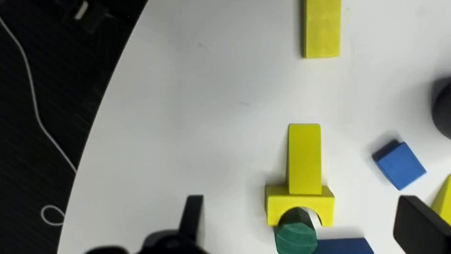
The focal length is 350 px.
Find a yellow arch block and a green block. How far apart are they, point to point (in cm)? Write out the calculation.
Yellow arch block: at (275, 208), depth ≈ 33.1 cm
Green block: at (296, 242), depth ≈ 32.0 cm
Offset in the image plane ≈ 3.4 cm
Depth offset = 33.1 - 32.0 = 1.1 cm
Straight-line distance = √(offset in the image plane² + depth offset²) = √(3.4² + 1.1²) = 3.6 cm
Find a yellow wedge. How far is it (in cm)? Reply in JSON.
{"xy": [304, 159], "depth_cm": 33.5}
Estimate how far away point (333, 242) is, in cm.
36.1
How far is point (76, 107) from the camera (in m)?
1.053
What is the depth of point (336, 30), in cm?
30.3
